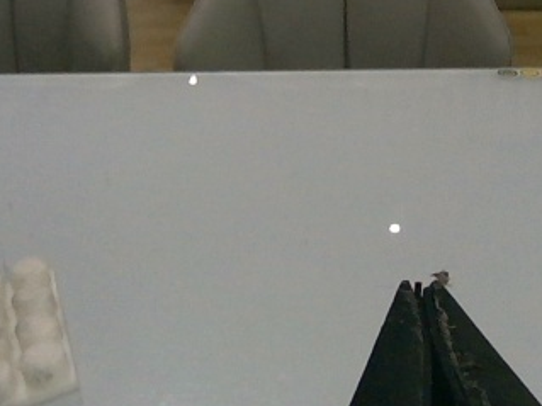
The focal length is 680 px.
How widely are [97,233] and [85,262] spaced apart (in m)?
0.042

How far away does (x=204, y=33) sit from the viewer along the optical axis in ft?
2.992

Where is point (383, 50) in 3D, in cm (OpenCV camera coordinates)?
(16.1, -22.0, 94.9)

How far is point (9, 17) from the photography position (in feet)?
3.532

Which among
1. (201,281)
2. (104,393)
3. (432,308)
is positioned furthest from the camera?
(201,281)

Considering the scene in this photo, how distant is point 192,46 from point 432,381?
871 millimetres

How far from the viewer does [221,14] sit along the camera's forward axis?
92.5cm

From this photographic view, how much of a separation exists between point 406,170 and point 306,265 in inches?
6.79

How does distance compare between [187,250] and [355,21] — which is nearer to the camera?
[187,250]

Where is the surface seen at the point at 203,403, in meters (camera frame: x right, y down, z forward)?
(-0.042, 0.126, 0.445)

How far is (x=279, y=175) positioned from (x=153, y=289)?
18.8 cm

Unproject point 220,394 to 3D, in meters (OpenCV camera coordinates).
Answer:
(-0.031, 0.122, 0.449)

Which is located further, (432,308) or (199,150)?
(199,150)

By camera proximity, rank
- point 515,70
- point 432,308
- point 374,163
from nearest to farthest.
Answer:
point 432,308 → point 374,163 → point 515,70

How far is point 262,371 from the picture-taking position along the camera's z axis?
46.2 centimetres

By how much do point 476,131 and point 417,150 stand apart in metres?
0.080

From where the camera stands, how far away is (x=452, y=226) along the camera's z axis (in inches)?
22.87

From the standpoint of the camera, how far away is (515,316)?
485 millimetres

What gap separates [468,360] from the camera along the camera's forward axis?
3.15 inches

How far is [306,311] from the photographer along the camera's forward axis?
0.508 metres

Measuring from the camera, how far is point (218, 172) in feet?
2.248

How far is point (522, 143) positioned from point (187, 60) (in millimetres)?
456

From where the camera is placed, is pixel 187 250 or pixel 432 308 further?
pixel 187 250
